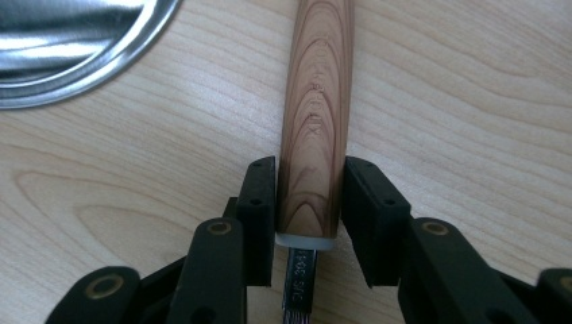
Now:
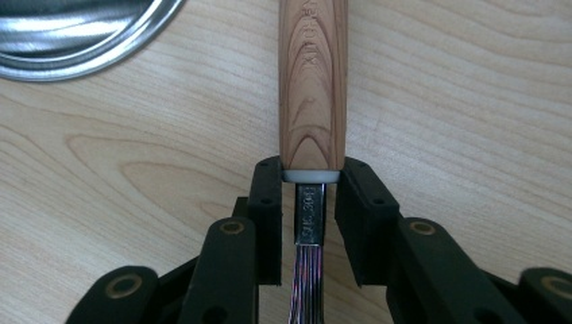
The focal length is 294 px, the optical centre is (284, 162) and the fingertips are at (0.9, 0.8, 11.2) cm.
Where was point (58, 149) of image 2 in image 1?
[4, 186]
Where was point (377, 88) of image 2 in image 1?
[362, 139]
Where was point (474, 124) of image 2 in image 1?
[460, 183]
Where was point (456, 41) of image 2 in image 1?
[444, 95]
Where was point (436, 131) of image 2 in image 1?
[422, 188]
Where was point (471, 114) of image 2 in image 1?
[457, 171]
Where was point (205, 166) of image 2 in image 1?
[173, 214]
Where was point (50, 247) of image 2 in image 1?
out of view
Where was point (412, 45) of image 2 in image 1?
[399, 96]
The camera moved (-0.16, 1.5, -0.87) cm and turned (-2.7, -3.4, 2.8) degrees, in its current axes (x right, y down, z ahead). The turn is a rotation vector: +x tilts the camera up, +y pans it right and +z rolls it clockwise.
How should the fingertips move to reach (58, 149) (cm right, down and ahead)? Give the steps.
Same point in image 1: (4, 186)
Lens distortion: small
Without the rotation = (4, 186) rotated by (2.7, 3.4, -2.8) degrees = (38, 184)
Shift in y = 184 - 149 = 35 px
Pixels from centre = 184 - 162 = 22 px
Depth = (focal length * move down - pixels from centre * move ahead) / shift = (294 * 1.5 - 22 * (-0.87)) / 35 = (441 - (-19.14)) / 35 = 460.14 / 35 = 13.1 cm
Right of the camera = (x - centre x) * depth / focal length = (58 - 284) * 13.1 / 294 = -10.1 cm
Down from the camera = (y - centre y) * depth / focal length = (149 - 162) * 13.1 / 294 = -0.6 cm
From the fingertips = (right, down, depth) - fingertips = (-10.1, -0.6, 13.1) - (0.9, 0.8, 11.2) = (-11.0, -1.4, 1.9) cm
Between the fingers? no
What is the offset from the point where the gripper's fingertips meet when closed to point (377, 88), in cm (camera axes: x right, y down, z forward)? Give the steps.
Same point in image 1: (362, 139)
Lens distortion: small
Without the rotation = (362, 139) rotated by (2.7, 3.4, -2.8) degrees = (380, 120)
Shift in y = 120 - 88 = 32 px
Pixels from centre = 120 - 162 = -42 px
Depth = (focal length * move down - pixels from centre * move ahead) / shift = (294 * 1.5 - (-42) * (-0.87)) / 32 = (441 - 36.54) / 32 = 404.46 / 32 = 12.6 cm
Right of the camera = (x - centre x) * depth / focal length = (377 - 284) * 12.6 / 294 = 4.0 cm
Down from the camera = (y - centre y) * depth / focal length = (88 - 162) * 12.6 / 294 = -3.2 cm
From the fingertips = (right, down, depth) - fingertips = (4.0, -3.2, 12.6) - (0.9, 0.8, 11.2) = (3.1, -4.0, 1.4) cm
Between the fingers? no
